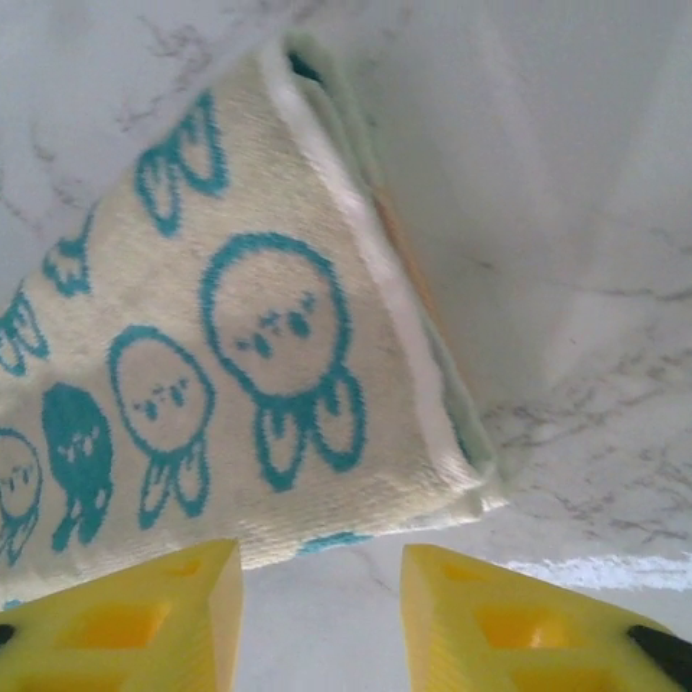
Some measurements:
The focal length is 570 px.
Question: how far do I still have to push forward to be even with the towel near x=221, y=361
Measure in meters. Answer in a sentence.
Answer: Along the tool axis, the towel near x=221, y=361 sits beyond the tool tip by 0.077 m.

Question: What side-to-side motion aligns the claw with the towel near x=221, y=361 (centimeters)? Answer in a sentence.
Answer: In the left-right direction, the towel near x=221, y=361 is displaced from the claw by 2.9 cm left.

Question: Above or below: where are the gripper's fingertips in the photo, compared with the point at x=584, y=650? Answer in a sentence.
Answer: In the photo, the gripper's fingertips are above the point at x=584, y=650.

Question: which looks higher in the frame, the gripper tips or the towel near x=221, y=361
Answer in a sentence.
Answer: The towel near x=221, y=361 is higher in the frame.

